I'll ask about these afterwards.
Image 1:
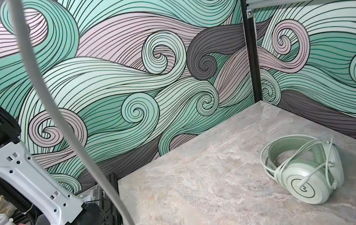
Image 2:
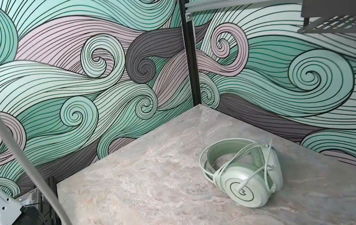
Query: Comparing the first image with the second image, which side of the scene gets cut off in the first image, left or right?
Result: right
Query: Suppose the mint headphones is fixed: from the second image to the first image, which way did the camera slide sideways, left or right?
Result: left
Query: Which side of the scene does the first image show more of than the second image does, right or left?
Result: left
